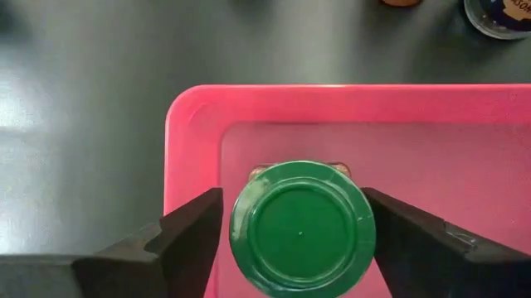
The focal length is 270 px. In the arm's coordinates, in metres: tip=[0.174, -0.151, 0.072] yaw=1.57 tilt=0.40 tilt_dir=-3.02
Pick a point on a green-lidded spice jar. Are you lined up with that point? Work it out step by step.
Green-lidded spice jar: pixel (300, 229)
Where the gripper would land: (292, 198)
Offset right in the image ≈ 0.002 m
Offset up in the image ≈ -0.006 m
Image right, in the arm's axes = (cos(yaw), sin(yaw)) = (cos(1.57), sin(1.57)) = (0.001, 1.000)
Image up, in the arm's axes = (-sin(yaw), cos(yaw)) = (-1.000, 0.001)
Move = offset right · image right + offset up · image up = 0.002 · (0.001, 1.000) + (-0.006) · (-1.000, 0.001) = (0.006, 0.002) m
New position = tip + move = (0.174, -0.151) + (0.006, 0.002) = (0.180, -0.149) m
Distance to move = √(0.006² + 0.002²) = 0.006 m
Lined up (within 0.02 m)? 0.006 < 0.02, so yes
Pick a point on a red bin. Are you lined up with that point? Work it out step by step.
Red bin: pixel (431, 117)
Where the gripper would land: (292, 198)
Offset right in the image ≈ 0.092 m
Offset up in the image ≈ 0.044 m
Image right, in the arm's axes = (cos(yaw), sin(yaw)) = (cos(1.57), sin(1.57)) = (0.001, 1.000)
Image up, in the arm's axes = (-sin(yaw), cos(yaw)) = (-1.000, 0.001)
Move = offset right · image right + offset up · image up = 0.092 · (0.001, 1.000) + 0.044 · (-1.000, 0.001) = (-0.044, 0.092) m
New position = tip + move = (0.174, -0.151) + (-0.044, 0.092) = (0.130, -0.059) m
Distance to move = √((-0.044)² + 0.092²) = 0.102 m
Lined up (within 0.02 m)? 0.102 ≥ 0.02, so no
